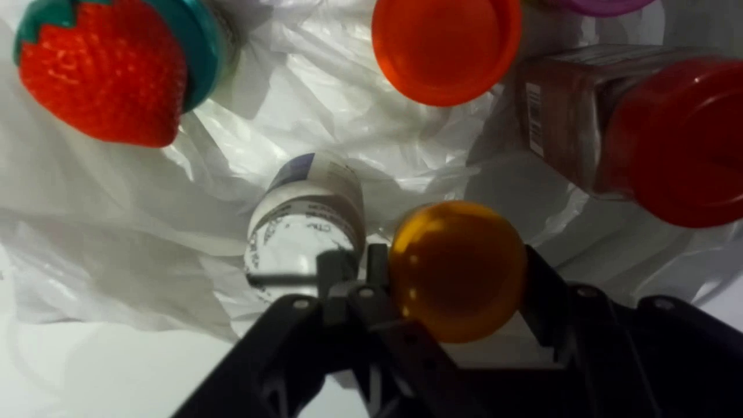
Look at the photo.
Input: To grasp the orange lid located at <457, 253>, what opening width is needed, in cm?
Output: Approx. 4.6 centimetres.
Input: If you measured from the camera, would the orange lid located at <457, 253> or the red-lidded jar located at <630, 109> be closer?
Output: The red-lidded jar.
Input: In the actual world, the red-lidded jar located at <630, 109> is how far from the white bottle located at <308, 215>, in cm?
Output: Approx. 10.0 centimetres.
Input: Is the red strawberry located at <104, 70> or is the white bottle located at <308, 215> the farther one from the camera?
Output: The white bottle.
